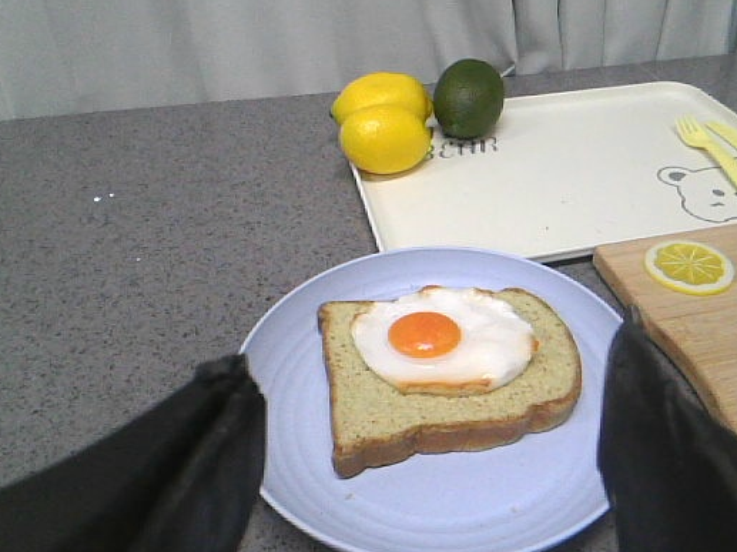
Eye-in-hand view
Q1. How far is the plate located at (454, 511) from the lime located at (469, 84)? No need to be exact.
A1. 402 millimetres.

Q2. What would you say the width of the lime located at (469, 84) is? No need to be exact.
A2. 64 millimetres.

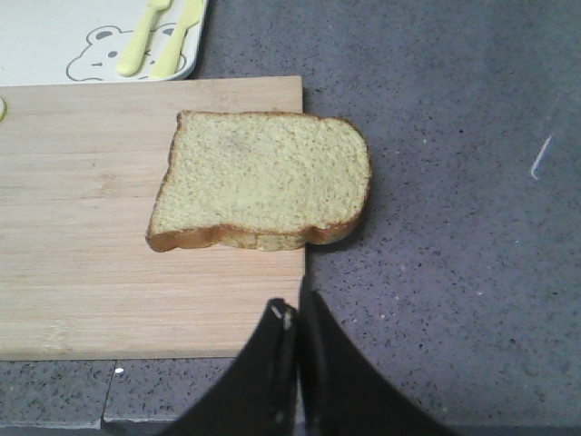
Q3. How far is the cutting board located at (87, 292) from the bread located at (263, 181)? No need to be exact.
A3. 130 millimetres.

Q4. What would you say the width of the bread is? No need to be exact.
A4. 139 millimetres.

